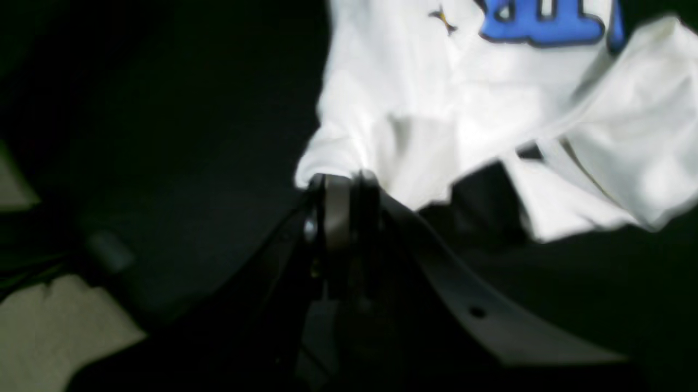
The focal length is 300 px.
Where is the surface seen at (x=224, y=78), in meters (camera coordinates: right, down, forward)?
(-0.100, -0.094, 0.238)

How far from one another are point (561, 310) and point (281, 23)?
1.067 feet

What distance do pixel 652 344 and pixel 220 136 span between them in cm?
40.1

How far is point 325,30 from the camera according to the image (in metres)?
0.236

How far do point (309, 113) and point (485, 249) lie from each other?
0.179 metres

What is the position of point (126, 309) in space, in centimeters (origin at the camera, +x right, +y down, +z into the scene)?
(-18.6, 9.4, 24.7)

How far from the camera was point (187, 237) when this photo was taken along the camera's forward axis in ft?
0.809

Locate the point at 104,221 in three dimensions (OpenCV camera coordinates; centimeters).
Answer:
(-20.4, 2.1, 24.7)

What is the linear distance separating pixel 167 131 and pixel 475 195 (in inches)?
9.95

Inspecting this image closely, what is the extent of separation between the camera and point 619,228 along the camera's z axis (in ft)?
0.794

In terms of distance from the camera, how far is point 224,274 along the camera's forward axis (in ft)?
0.810

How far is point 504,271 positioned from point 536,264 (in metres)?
0.027

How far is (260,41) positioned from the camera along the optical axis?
23.7cm

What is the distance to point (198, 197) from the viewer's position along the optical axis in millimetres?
244

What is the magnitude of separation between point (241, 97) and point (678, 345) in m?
0.422

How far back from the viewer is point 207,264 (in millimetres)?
247

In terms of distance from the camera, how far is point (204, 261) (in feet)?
0.811

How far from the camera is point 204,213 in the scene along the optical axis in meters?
0.245
